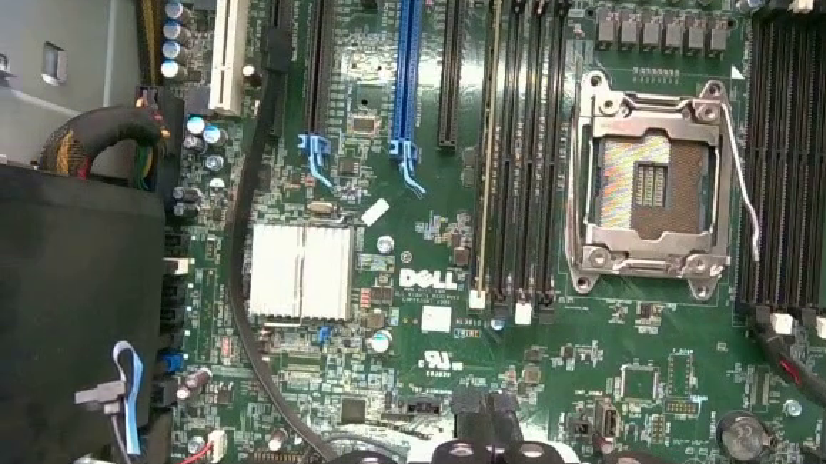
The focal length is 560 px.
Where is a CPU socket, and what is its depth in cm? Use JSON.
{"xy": [651, 156], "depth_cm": 25.9}
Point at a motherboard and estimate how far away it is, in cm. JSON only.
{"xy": [528, 197], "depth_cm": 25.9}
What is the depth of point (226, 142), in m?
0.261
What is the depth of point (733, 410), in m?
0.262
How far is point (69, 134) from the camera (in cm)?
19.2
